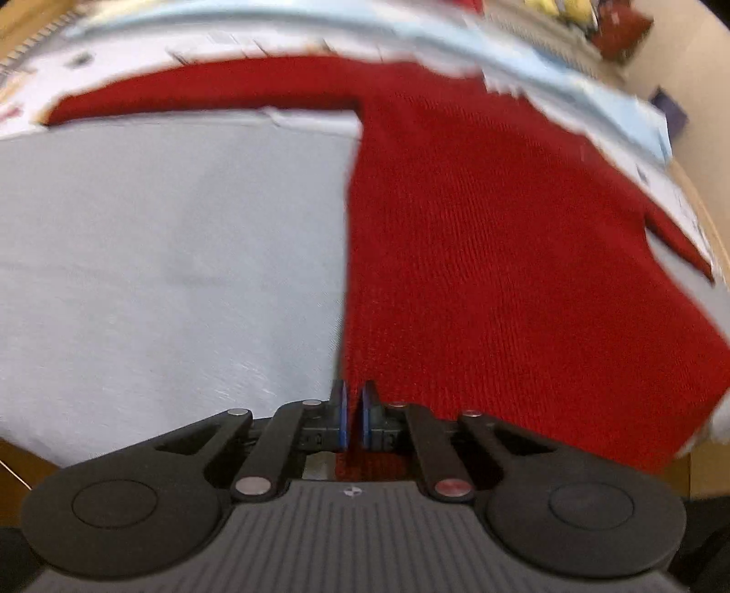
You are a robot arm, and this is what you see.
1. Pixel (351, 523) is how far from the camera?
Around 0.051 metres.
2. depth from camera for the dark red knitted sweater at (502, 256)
Around 0.254 metres.
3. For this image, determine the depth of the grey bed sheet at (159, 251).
Looks like 0.217 metres.
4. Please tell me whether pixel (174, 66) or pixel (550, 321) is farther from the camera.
It's pixel (174, 66).
